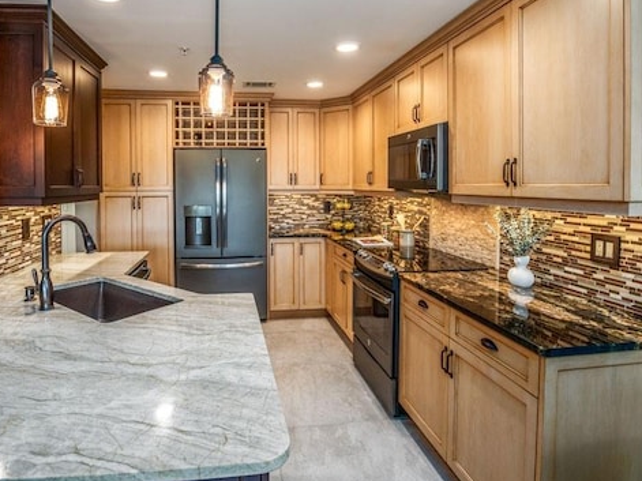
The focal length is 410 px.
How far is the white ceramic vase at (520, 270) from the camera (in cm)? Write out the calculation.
Edge pixels: (521, 256), (521, 288)
Actual span ≈ 15.0 cm
Span in the image = 288 - 256 = 32 px
Depth = focal length · actual span / span in the image = 410 · 15.0 / 32 = 192.2 cm
